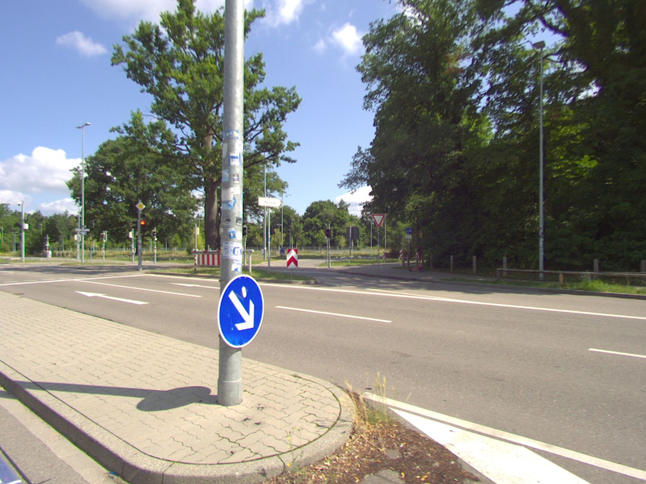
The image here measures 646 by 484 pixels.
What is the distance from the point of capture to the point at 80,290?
47.8 feet

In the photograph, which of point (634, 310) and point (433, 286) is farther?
point (433, 286)

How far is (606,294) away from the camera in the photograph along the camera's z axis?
41.2ft

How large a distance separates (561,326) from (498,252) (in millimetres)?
15576

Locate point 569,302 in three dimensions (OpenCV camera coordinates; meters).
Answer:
(6.32, 1.52, 10.88)

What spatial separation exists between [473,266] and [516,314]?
13.6 m

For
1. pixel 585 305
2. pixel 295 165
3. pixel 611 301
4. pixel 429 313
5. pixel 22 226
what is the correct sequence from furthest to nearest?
pixel 22 226 > pixel 295 165 > pixel 611 301 > pixel 585 305 > pixel 429 313

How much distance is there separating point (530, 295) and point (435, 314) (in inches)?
231

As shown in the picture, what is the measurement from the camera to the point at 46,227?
69.8 meters

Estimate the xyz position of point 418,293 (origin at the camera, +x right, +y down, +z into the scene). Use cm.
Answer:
(293, 155, 1290)

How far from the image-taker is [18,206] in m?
40.1

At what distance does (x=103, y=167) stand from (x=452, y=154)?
58.4 metres

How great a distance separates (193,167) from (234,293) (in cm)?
1838

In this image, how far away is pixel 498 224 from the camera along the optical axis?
21.9 metres

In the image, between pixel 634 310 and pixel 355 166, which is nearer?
pixel 634 310

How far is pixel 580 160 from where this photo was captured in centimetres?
2118

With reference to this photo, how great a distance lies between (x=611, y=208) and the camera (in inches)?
792

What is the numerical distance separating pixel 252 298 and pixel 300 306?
239 centimetres

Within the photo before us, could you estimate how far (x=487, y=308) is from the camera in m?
9.44

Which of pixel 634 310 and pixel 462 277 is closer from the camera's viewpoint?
pixel 634 310

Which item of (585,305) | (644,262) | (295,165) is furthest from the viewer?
(295,165)

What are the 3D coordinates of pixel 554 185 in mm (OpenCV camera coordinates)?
(10702, -2560, 19595)

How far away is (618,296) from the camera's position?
12.3m
